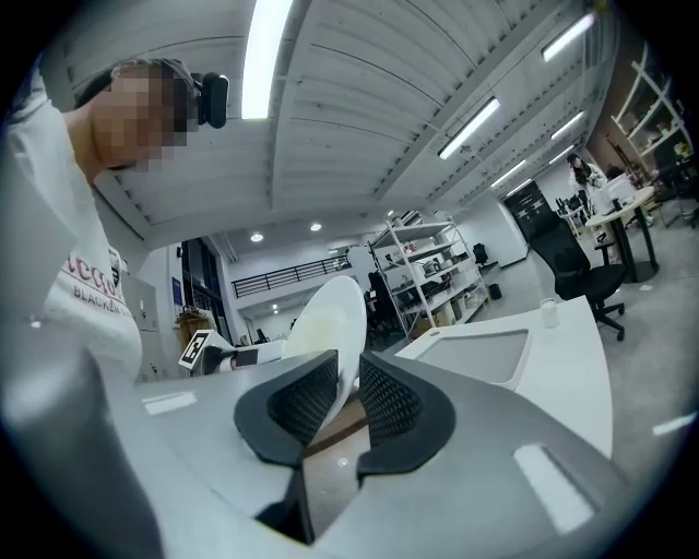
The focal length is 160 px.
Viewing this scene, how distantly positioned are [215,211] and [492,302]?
461.8 centimetres

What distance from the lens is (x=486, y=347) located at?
0.392m

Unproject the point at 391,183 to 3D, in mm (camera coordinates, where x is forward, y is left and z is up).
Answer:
(2451, -670, 1470)

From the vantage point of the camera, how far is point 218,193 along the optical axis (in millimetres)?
1523

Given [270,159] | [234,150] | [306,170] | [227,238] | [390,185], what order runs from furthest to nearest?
[227,238]
[390,185]
[306,170]
[270,159]
[234,150]

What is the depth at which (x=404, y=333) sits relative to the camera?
2394 millimetres

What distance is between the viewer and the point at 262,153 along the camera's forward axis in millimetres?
1344

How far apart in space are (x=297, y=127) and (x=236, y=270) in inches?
264.33

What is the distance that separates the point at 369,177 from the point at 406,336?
2.485 meters

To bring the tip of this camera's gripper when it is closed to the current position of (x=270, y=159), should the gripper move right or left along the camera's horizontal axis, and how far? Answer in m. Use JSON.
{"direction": "left", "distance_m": 0.850}

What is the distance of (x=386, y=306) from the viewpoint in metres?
2.519

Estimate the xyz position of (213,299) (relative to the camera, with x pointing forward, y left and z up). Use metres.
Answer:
(4.231, 4.243, -0.793)

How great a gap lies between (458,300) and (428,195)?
2716 millimetres

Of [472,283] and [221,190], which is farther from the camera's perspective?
[472,283]

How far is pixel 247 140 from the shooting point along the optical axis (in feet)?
3.707

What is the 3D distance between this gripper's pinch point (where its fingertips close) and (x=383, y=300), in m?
2.539

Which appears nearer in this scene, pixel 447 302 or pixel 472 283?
pixel 447 302

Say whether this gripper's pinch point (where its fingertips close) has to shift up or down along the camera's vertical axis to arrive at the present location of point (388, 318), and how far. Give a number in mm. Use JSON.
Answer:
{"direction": "down", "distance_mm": 653}

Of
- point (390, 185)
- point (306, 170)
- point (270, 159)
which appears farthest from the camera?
point (390, 185)

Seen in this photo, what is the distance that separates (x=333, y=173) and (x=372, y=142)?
648 mm

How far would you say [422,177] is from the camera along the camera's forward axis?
9.052ft

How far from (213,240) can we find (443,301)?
652.3 cm

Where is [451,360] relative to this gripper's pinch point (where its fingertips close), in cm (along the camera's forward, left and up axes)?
(33.1, -32.6, -22.1)

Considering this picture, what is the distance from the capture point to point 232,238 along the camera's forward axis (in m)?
5.294

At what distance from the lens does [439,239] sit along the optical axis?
3255 millimetres

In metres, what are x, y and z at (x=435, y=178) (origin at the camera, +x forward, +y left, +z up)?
(2.915, -1.754, 1.981)

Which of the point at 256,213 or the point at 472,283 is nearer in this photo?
the point at 256,213
